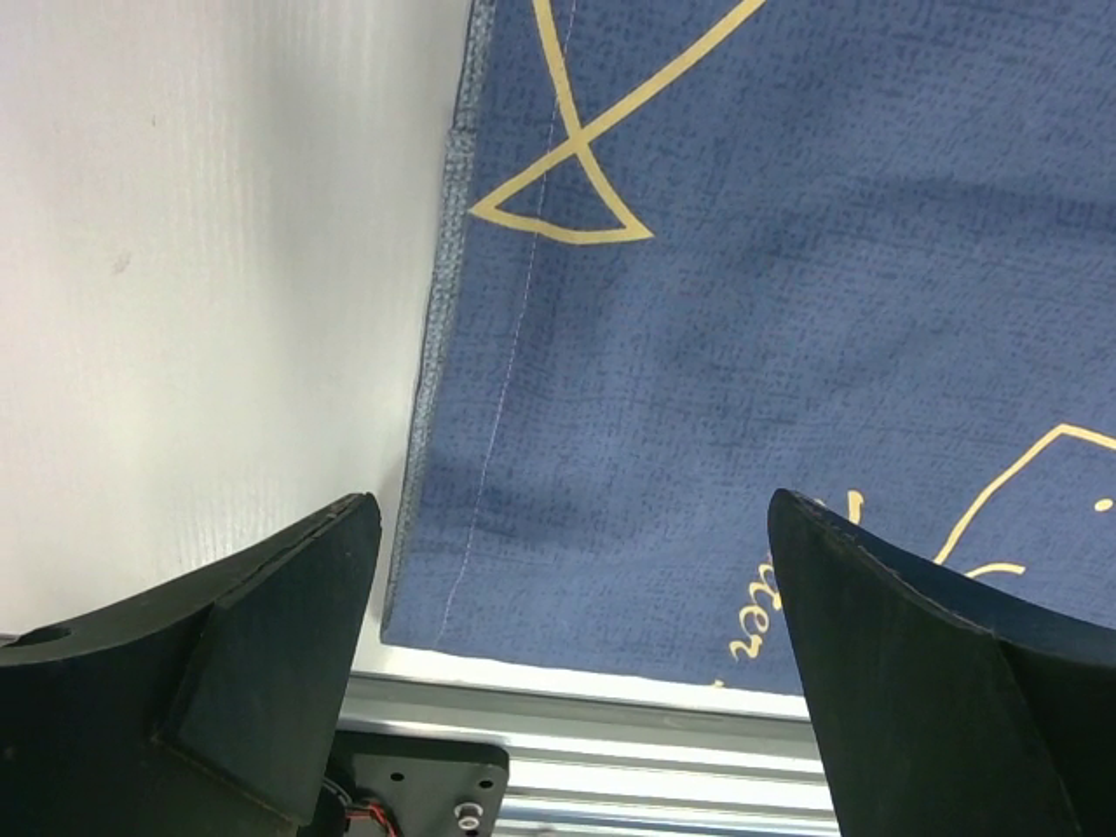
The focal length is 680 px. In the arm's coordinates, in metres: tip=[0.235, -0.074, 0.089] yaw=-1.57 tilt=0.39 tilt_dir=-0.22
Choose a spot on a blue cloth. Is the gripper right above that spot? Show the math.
Blue cloth: at (846, 297)
Spot straight below the gripper: (553, 377)
Gap right in the image ~ 0.090 m
Gap up in the image ~ 0.023 m
Image right, in the arm's axes = (cos(yaw), sin(yaw)) = (cos(-1.57), sin(-1.57)) = (0.001, -1.000)
Image up, in the arm's axes = (-sin(yaw), cos(yaw)) = (1.000, 0.001)
Move = gap right * image right + gap up * image up = 0.090 * (0.001, -1.000) + 0.023 * (1.000, 0.001) = (0.023, -0.090) m
New position = tip + move = (0.235, -0.074) + (0.023, -0.090) = (0.258, -0.164) m
Distance to move = sqrt(0.023**2 + (-0.090)**2) = 0.093 m
Lined up (within 0.02 m)? 0.093 >= 0.02, so no
